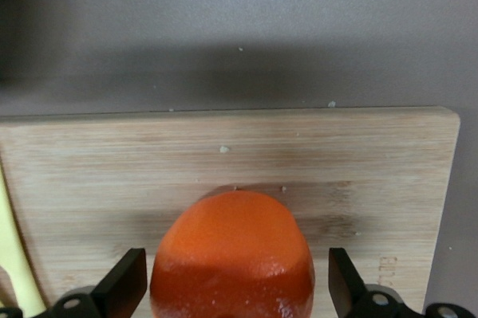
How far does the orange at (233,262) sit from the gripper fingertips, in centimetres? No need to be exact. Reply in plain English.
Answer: Straight-line range from the fingertips to the orange at (233,262): 5 cm.
